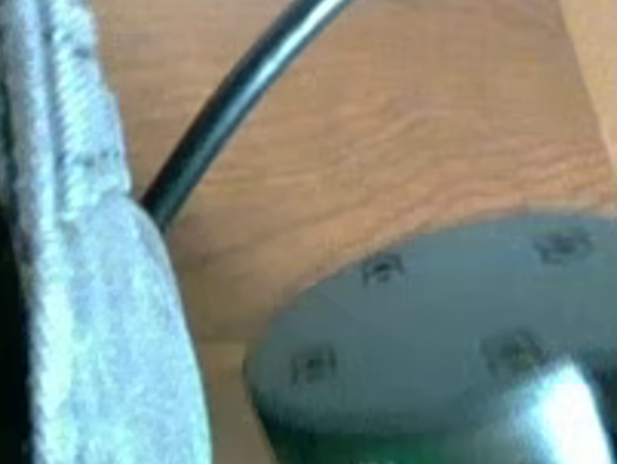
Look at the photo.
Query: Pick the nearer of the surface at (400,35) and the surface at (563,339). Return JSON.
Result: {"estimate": "surface at (563,339)"}
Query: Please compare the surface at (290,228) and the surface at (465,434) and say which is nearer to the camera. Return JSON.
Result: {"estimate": "surface at (465,434)"}
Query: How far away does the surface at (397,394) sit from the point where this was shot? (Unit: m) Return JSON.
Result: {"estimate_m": 0.115}
